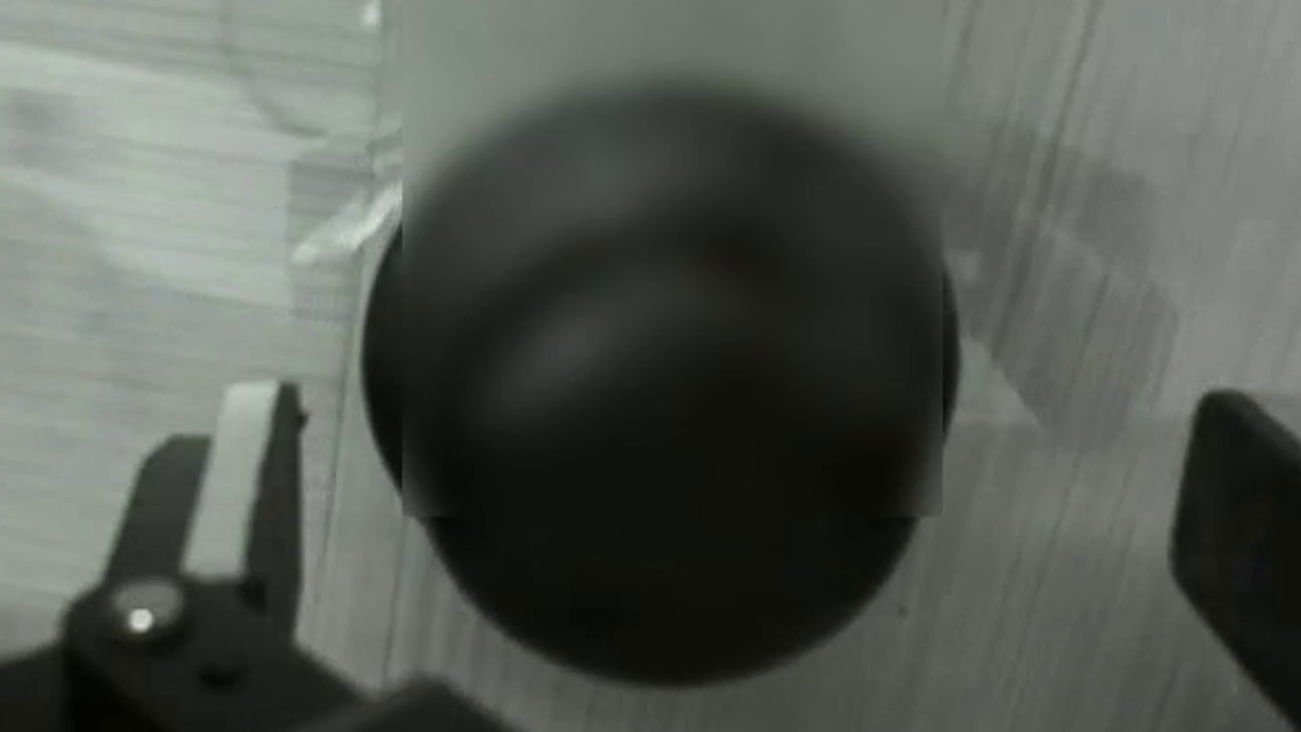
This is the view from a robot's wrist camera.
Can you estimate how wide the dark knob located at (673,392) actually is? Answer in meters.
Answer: 0.062
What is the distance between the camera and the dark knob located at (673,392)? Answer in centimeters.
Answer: 15.4
